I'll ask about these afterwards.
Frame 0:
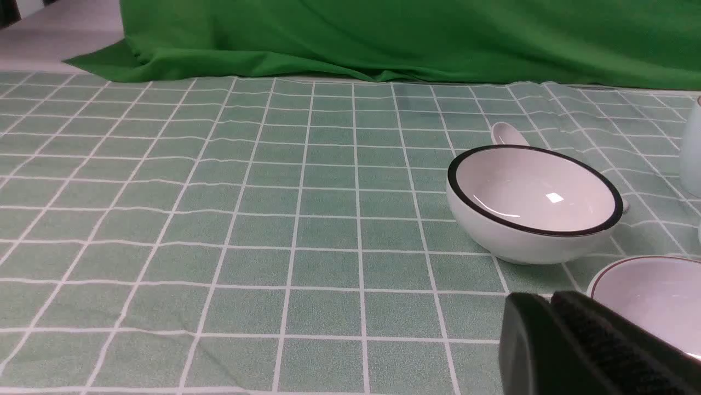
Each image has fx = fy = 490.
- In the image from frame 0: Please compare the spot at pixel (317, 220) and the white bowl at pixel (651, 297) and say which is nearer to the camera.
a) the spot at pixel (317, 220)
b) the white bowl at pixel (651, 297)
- b)
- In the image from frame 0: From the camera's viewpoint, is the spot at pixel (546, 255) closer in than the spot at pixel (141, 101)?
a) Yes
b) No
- a)
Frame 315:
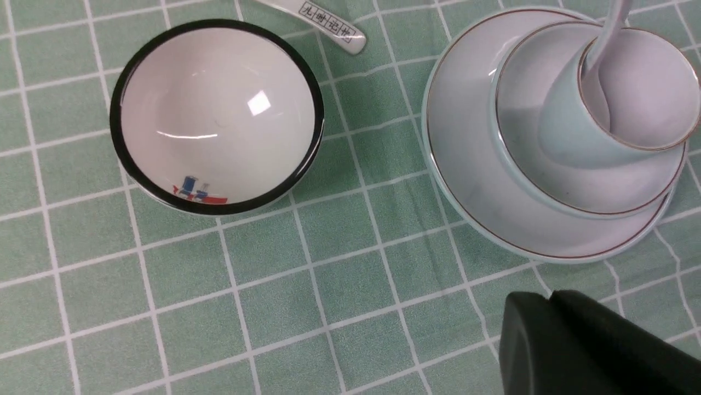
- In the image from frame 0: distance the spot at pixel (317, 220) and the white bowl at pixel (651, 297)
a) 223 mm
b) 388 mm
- a)
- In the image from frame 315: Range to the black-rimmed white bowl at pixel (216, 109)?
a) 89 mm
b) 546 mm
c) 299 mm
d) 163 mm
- c)
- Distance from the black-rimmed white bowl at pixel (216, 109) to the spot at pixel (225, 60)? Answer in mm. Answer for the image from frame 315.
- 29 mm
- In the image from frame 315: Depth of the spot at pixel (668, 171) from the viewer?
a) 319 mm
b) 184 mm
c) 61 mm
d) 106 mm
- a)
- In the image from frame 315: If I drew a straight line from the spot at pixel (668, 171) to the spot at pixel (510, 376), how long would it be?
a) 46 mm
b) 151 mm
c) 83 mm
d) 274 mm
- d)
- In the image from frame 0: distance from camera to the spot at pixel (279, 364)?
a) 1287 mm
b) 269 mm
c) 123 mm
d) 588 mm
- b)
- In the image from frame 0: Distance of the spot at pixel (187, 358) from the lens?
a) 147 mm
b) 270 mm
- b)
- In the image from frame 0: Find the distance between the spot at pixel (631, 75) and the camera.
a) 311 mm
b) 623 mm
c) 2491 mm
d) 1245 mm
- b)
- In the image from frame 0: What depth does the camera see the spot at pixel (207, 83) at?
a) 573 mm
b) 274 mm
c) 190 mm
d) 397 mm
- a)
